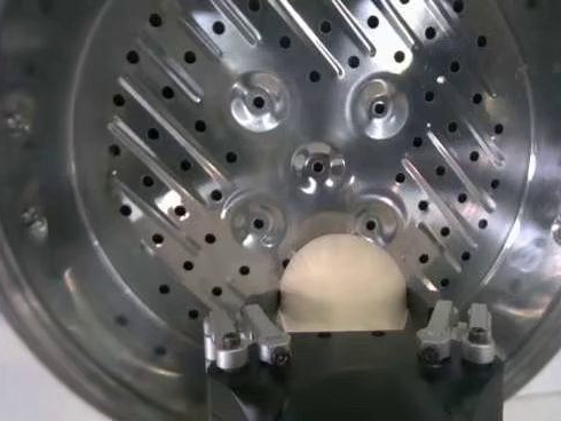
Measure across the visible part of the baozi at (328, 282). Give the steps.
True size ≈ 7.9 cm
Endpoints: (279, 283), (405, 281)
Size in pixels = √((405 - 279)² + (283 - 281)²) = 126 px
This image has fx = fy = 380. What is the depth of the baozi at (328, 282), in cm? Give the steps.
Depth = focal length × true size / size in pixels = 380 × 7.9 / 126 = 23.8 cm
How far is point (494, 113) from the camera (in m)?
0.237
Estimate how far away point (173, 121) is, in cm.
21.4
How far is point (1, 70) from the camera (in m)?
0.148
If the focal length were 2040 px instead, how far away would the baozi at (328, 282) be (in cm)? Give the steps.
Depth = focal length × true size / size in pixels = 2040 × 7.9 / 126 = 127.9 cm
